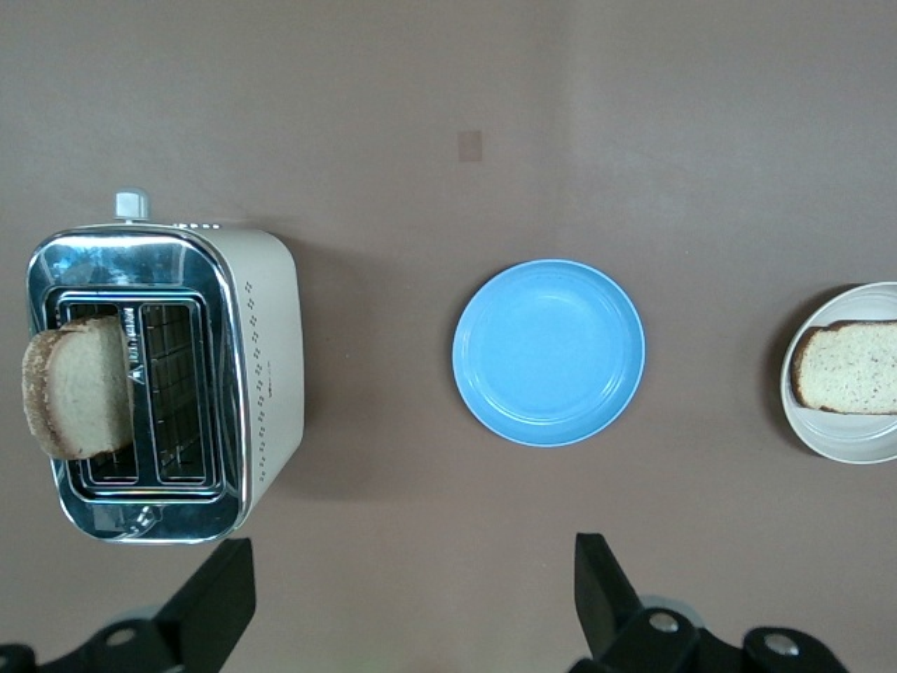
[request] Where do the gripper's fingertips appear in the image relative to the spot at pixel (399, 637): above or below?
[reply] above
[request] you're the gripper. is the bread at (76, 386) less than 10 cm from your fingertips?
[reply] nope
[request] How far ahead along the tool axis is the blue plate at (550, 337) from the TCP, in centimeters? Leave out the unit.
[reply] 41.3
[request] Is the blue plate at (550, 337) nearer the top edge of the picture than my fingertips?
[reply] yep
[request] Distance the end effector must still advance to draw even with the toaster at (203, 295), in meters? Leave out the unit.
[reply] 0.230
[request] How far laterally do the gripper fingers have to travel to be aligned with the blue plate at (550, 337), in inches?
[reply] right: 4.4
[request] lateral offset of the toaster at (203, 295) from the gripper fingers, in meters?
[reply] left: 0.168
